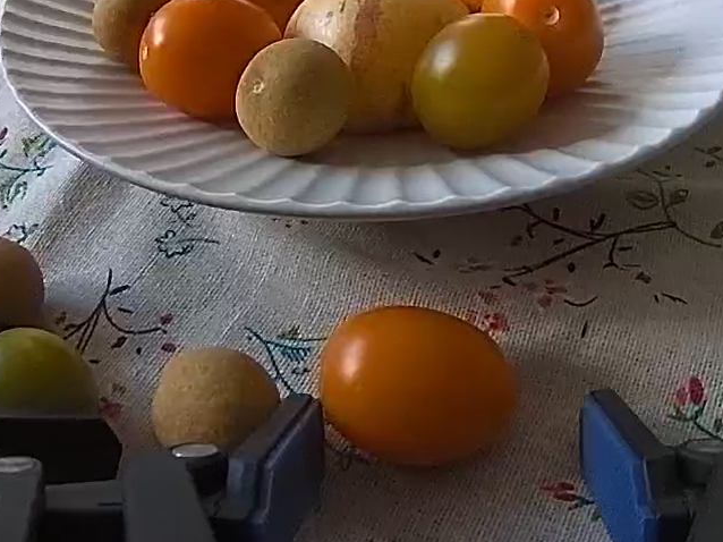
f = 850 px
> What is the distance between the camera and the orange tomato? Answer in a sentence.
As far as I can tell, the orange tomato is 0.139 m from the camera.
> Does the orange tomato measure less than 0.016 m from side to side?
No.
